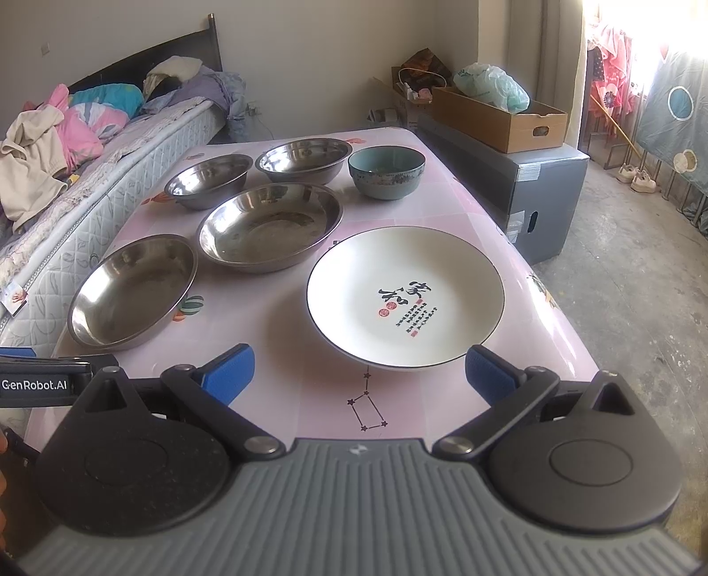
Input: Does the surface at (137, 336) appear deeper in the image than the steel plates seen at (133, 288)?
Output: no
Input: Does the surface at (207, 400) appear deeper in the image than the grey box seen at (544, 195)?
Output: no
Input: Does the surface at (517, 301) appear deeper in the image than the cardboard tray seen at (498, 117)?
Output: no
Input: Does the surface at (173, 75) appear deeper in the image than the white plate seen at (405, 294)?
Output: yes
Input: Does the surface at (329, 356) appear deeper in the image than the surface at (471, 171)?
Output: no
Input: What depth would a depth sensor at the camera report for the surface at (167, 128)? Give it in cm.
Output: 105.8
